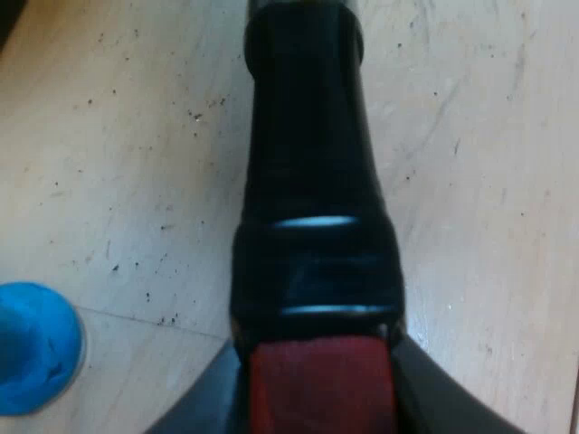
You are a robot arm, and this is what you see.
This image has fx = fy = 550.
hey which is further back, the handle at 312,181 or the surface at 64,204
The surface at 64,204 is further.
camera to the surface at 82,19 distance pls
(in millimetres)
I'd estimate 267 mm.
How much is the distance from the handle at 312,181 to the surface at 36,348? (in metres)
Looks like 0.15 m.
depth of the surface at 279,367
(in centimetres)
8 cm, roughly.
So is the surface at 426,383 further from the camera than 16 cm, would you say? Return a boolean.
false
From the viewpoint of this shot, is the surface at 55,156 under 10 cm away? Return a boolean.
false
